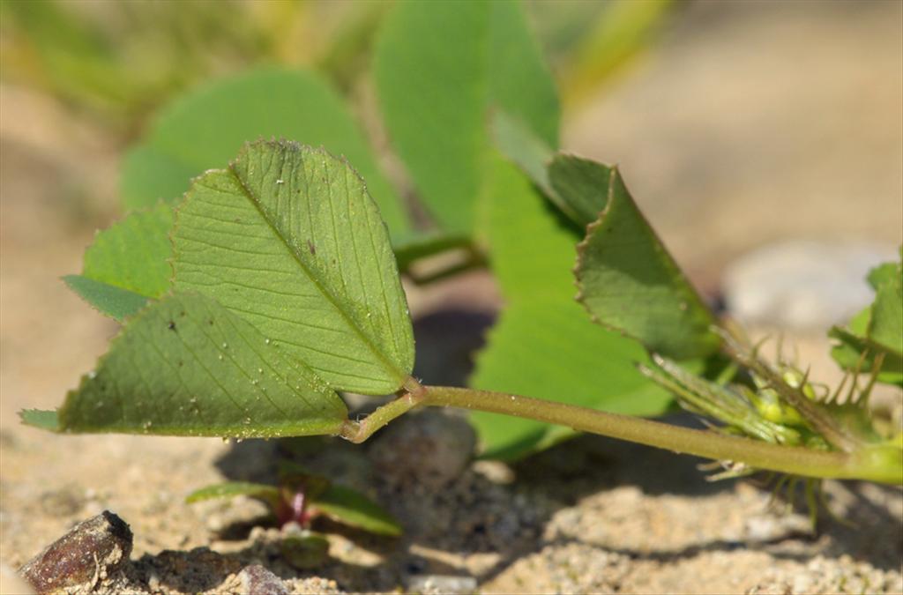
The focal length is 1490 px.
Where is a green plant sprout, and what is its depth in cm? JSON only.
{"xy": [306, 509], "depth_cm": 6.5}
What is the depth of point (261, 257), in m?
0.056
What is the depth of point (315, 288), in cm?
5.6
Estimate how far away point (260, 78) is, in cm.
8.4
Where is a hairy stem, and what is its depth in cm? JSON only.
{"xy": [792, 397], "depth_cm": 5.9}
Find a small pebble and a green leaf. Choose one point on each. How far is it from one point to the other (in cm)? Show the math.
Small pebble: at (801, 285), depth ≈ 9.0 cm
Green leaf: at (547, 327), depth ≈ 7.2 cm
Offset across the image ≈ 1.7 cm
Depth offset = 9.0 − 7.2 = 1.8 cm
Total distance = √(offset across the image² + depth offset²) = √(1.7² + 1.8²) = 2.5 cm
